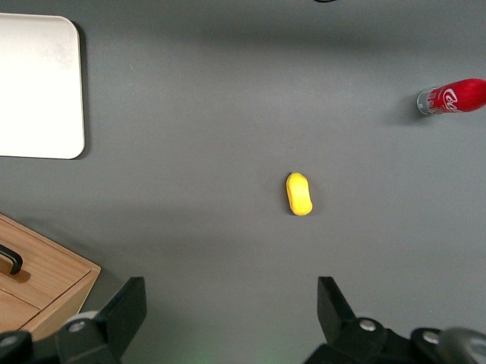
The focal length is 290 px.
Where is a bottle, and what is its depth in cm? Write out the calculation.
Position in the image: (453, 97)
Endpoints: (450, 83), (452, 112)
Apparent span = √((452 − 450)² + (112 − 83)²) = 29 px
True span ≈ 4.8 cm
Depth = focal length × true span ÷ apparent span = 290 × 4.8 ÷ 29 = 48.0 cm
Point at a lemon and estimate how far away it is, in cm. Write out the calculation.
Position in the image: (299, 193)
Endpoints: (294, 172), (302, 216)
Apparent span = √((302 − 294)² + (216 − 172)²) = 45 px
True span ≈ 8.7 cm
Depth = focal length × true span ÷ apparent span = 290 × 8.7 ÷ 45 = 56.1 cm
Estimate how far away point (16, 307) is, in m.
0.454
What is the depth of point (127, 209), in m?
0.610
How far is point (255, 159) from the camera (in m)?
0.591
